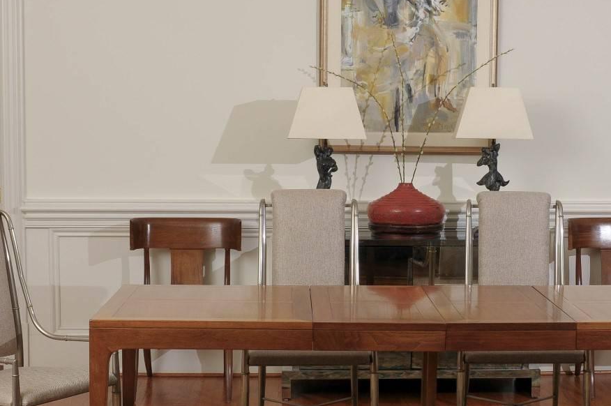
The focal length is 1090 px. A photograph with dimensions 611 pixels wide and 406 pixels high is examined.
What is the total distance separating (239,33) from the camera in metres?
5.64

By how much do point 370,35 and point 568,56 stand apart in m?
1.04

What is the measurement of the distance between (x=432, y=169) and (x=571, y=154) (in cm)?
74

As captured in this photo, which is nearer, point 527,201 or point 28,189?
point 527,201

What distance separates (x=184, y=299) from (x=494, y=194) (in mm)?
1628

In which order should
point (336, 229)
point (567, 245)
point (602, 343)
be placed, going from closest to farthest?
point (602, 343) < point (336, 229) < point (567, 245)

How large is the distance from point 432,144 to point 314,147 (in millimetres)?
619

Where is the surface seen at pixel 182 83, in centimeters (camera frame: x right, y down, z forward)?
(-62, -61, 565)

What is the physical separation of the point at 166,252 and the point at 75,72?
1.01m

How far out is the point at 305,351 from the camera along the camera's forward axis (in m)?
4.13

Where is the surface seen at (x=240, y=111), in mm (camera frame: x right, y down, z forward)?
(-327, -464, 5657)

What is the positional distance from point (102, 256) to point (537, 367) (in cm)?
231

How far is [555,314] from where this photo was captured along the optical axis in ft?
11.3

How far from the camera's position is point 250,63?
5.64 metres

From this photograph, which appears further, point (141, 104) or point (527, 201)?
point (141, 104)

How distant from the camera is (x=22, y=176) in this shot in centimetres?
566

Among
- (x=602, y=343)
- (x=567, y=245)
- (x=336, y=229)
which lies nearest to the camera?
(x=602, y=343)

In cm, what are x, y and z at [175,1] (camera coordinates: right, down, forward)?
(-65, -101, 562)

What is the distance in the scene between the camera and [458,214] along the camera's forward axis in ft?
18.4

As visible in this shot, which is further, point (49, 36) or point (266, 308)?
point (49, 36)

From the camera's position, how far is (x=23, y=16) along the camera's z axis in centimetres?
562

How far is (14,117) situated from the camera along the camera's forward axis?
5648mm

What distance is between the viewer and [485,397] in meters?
5.12
